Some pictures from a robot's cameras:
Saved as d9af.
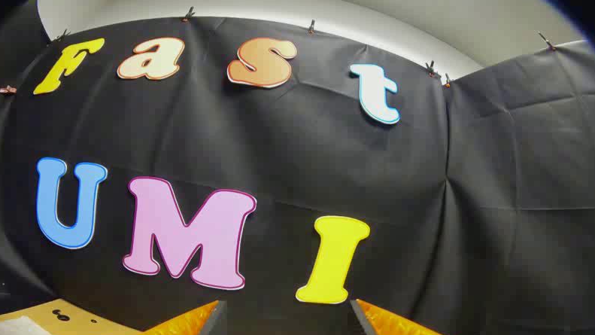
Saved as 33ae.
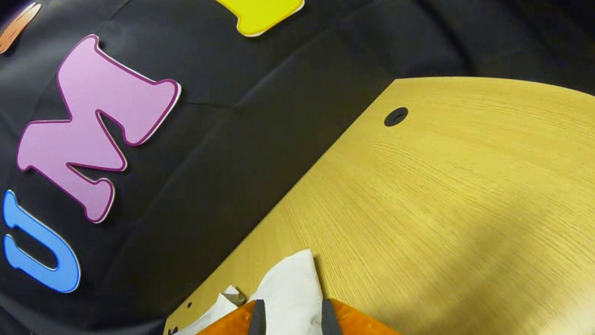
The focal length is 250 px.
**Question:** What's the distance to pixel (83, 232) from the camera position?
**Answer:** 14.2 inches

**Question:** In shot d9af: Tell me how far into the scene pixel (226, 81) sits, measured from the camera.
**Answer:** 24.9 inches

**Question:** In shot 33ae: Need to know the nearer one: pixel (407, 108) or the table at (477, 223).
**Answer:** the table at (477, 223)

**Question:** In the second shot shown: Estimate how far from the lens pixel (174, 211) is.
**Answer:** 17.5 inches

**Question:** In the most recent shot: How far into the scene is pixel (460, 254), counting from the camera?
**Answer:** 6.5 inches

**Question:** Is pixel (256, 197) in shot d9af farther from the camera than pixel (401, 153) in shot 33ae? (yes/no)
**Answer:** yes

